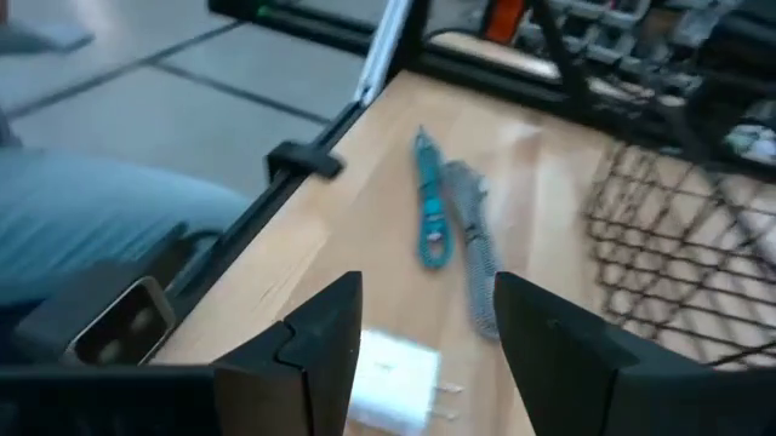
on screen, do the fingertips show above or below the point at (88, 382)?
above
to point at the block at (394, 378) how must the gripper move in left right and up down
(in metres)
left: 0.009, down: 0.076
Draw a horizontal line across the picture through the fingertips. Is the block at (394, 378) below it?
yes
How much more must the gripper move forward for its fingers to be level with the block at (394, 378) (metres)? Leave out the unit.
0.049
